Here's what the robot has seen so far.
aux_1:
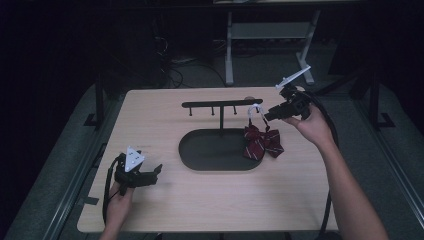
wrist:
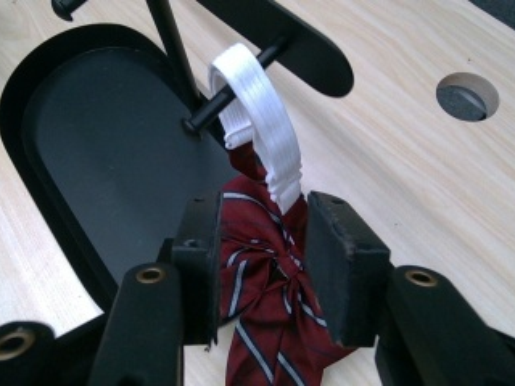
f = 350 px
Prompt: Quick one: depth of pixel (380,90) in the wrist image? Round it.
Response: about 31 cm

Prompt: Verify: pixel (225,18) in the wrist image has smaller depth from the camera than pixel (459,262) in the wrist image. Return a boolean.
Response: true

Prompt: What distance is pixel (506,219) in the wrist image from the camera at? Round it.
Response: about 27 cm

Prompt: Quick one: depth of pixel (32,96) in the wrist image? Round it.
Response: about 32 cm

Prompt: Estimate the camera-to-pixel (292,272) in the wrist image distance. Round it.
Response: about 22 cm

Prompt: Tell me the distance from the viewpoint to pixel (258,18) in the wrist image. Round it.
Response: about 11 cm

